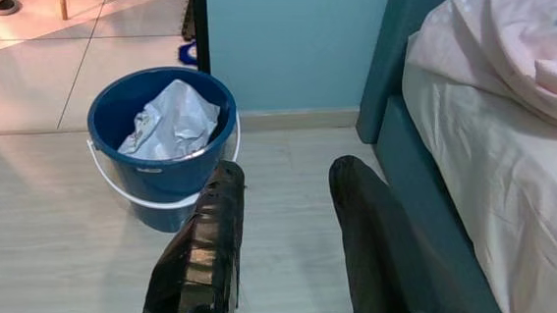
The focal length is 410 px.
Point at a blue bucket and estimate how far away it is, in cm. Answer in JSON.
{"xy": [161, 188], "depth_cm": 80.9}
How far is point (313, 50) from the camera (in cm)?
100.5
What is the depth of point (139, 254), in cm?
93.2
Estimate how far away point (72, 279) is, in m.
0.892
